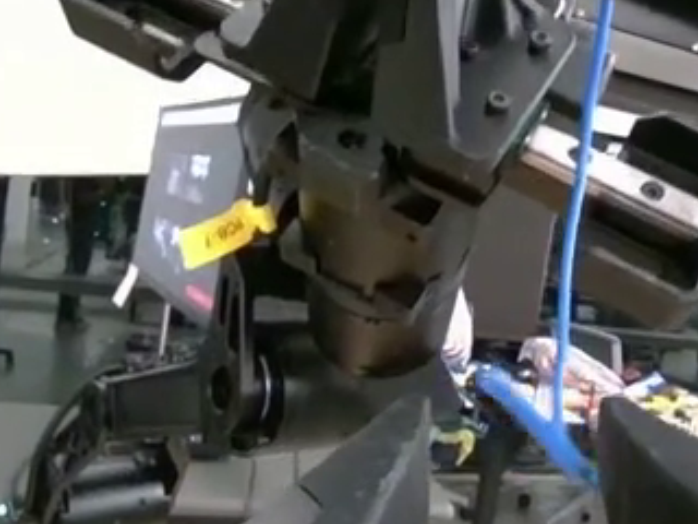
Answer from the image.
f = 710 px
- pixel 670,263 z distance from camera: 16 cm
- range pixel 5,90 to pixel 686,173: 321 cm
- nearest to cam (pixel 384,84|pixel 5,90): pixel 384,84
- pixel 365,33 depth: 16 cm
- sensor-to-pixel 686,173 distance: 18 cm
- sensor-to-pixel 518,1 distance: 17 cm
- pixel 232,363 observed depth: 28 cm
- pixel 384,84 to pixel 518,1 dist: 4 cm
